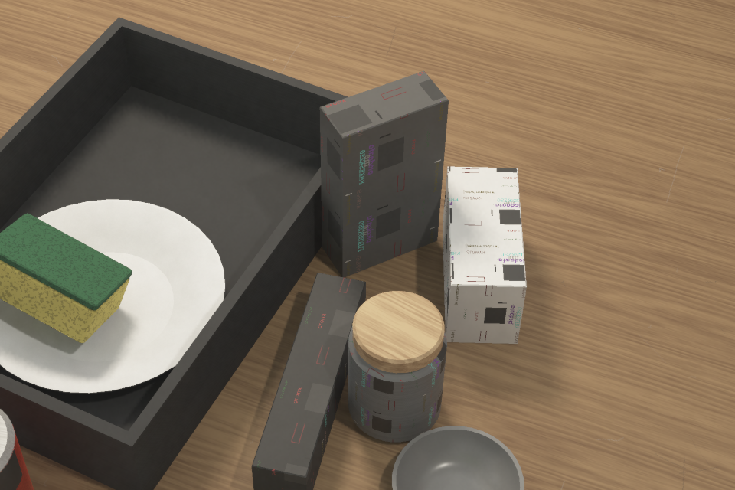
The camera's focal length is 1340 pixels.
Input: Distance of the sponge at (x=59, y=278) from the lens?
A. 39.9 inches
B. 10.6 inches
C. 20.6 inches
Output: A.
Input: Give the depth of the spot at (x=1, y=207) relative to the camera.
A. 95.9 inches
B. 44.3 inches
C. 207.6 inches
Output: B.
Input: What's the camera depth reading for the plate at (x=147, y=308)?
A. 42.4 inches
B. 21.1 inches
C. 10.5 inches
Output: A.
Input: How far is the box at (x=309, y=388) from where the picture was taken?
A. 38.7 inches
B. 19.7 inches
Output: A.
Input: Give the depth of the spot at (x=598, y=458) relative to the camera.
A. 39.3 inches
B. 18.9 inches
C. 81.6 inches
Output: A.
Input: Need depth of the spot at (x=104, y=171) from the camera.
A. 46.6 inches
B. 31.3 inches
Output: A.
